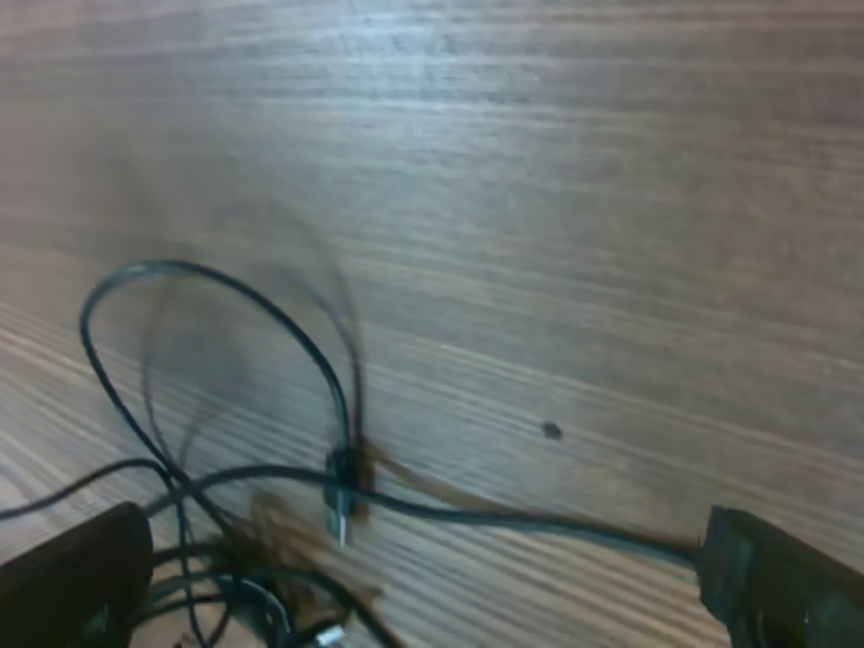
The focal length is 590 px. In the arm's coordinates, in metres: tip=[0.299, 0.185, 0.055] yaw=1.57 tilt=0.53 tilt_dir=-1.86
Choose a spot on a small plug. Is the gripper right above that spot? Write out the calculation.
Small plug: at (342, 465)
Where the gripper would land: (562, 395)
Error right in the image ≈ -0.073 m
Error up in the image ≈ -0.041 m
Image right, in the arm's axes = (cos(yaw), sin(yaw)) = (cos(1.57), sin(1.57)) = (0.001, 1.000)
Image up, in the arm's axes = (-sin(yaw), cos(yaw)) = (-1.000, 0.001)
Move = error right × image right + error up × image up = -0.073 × (0.001, 1.000) + (-0.041) × (-1.000, 0.001) = (0.041, -0.073) m
Target = tip + move = (0.299, 0.185) + (0.041, -0.073) = (0.340, 0.112) m
Length of the move = √(0.041² + (-0.073)²) = 0.084 m
Lined up (within 0.02 m)? 0.084 ≥ 0.02, so no
